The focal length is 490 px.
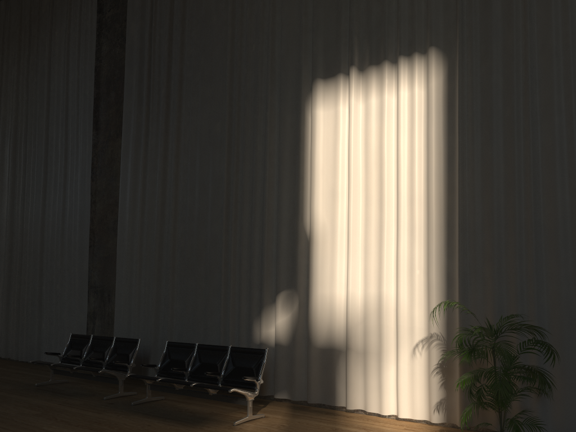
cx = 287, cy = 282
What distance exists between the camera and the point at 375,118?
6.24 m

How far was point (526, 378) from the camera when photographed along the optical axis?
4252mm

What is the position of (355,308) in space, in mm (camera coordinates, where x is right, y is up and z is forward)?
(847, -324, 6231)

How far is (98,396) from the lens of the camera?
23.5 feet

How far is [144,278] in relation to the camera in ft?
28.2

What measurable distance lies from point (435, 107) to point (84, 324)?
24.2 ft

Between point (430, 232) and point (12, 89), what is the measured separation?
1065cm

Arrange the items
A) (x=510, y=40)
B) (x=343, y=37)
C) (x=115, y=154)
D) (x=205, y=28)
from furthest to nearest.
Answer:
(x=115, y=154) > (x=205, y=28) > (x=343, y=37) > (x=510, y=40)

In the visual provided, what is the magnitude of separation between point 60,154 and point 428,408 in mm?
8781

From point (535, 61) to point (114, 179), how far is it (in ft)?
23.9

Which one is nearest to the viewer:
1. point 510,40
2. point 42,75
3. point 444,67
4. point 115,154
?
point 510,40

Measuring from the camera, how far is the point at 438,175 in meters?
5.73

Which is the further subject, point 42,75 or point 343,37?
point 42,75

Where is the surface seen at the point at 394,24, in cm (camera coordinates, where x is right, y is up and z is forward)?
(134, 324, 620)

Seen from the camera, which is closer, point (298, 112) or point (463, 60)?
point (463, 60)

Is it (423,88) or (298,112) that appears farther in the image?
(298,112)

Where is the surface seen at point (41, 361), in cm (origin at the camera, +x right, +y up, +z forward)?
(-387, -124, 777)

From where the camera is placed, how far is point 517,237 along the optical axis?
5191 millimetres

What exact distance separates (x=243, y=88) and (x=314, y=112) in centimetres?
148

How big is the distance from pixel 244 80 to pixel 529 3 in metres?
3.89

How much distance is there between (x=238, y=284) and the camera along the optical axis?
7.39 meters

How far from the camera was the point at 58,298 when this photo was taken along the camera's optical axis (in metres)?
10.0

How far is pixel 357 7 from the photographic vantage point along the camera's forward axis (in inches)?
253
